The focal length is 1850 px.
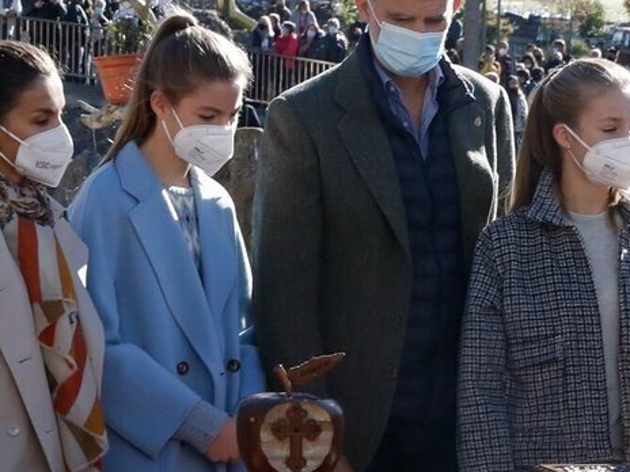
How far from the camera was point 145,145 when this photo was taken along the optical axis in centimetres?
444

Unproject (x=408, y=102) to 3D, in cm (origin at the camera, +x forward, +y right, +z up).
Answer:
(459, 23, 33)

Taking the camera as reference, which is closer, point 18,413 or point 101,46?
point 18,413

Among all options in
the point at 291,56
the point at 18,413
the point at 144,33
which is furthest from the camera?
the point at 291,56

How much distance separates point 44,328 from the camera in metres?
3.99

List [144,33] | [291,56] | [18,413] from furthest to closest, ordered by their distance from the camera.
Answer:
1. [291,56]
2. [144,33]
3. [18,413]

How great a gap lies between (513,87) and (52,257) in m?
17.7

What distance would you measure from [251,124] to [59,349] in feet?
58.2

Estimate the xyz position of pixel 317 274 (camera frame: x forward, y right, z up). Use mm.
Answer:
(4407, 5, -92)

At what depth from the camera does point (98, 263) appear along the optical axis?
14.0 feet

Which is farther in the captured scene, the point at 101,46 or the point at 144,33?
the point at 101,46

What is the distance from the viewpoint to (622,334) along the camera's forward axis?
14.4 ft

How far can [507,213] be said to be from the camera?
4535 mm

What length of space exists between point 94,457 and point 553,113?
1403mm

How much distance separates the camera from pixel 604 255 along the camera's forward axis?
4464 mm

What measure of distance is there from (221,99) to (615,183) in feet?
3.16

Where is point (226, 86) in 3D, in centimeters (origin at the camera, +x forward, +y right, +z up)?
(431, -21, 35)

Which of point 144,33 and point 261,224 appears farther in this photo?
point 144,33

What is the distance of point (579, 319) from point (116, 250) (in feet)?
3.61

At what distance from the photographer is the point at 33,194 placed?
4115 mm

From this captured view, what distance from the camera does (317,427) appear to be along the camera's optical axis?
322cm

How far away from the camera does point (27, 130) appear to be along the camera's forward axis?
4083mm

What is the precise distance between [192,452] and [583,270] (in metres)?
1.02
